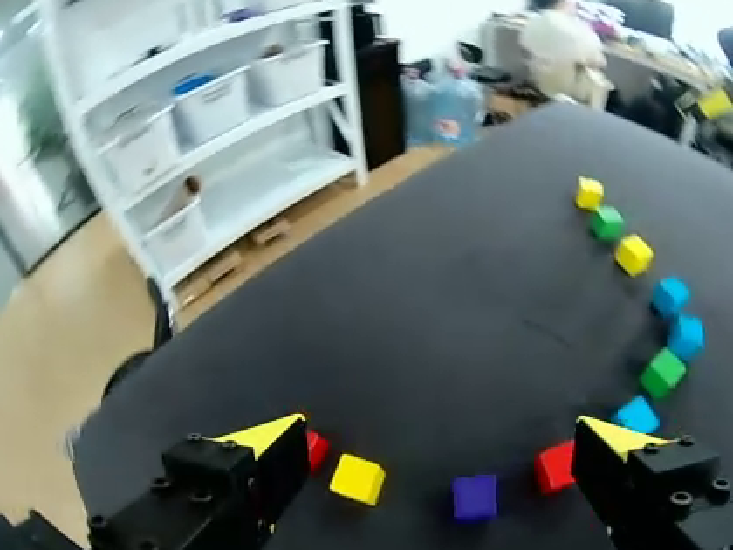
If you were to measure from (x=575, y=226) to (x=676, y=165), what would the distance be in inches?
14.61

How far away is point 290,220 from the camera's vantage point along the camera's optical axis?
1.817 metres

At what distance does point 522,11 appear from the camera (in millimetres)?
2551

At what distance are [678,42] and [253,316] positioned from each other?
3.543m

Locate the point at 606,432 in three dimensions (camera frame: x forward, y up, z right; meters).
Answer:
(0.079, -0.044, 0.065)

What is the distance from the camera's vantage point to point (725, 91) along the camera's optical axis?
21.8cm

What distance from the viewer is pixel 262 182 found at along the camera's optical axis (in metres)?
1.789

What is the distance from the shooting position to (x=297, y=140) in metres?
2.033

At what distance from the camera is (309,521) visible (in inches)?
9.53

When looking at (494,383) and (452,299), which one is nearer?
(494,383)

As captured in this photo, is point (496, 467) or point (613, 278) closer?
point (496, 467)

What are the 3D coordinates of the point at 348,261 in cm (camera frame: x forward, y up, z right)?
(43.6, 1.6, -2.2)

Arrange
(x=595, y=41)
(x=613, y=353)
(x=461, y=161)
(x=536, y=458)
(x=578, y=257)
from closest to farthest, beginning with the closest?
(x=536, y=458)
(x=613, y=353)
(x=578, y=257)
(x=461, y=161)
(x=595, y=41)

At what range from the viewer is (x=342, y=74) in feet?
4.854

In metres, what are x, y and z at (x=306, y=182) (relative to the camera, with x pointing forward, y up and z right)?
(1.729, 0.442, -0.301)

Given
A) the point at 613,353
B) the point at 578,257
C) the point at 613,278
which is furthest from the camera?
the point at 578,257

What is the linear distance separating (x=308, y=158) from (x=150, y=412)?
175.7 centimetres

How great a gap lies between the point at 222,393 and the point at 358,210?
29.8 centimetres

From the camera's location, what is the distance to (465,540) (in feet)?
0.694

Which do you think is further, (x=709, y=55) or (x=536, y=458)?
(x=709, y=55)

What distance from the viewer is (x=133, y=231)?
1.263 meters

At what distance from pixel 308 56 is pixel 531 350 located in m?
1.478

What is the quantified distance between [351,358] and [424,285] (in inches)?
4.48
